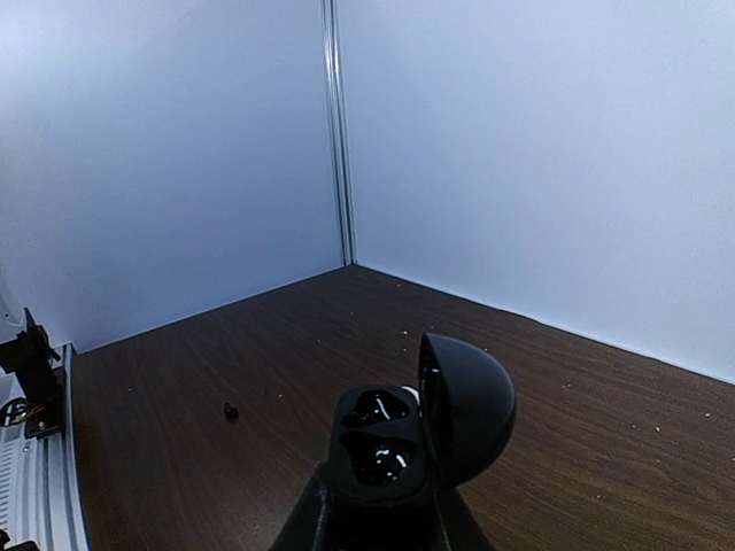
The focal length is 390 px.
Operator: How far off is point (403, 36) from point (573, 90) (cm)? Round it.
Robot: 39
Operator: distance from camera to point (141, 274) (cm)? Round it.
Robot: 71
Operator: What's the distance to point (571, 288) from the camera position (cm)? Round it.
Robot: 59
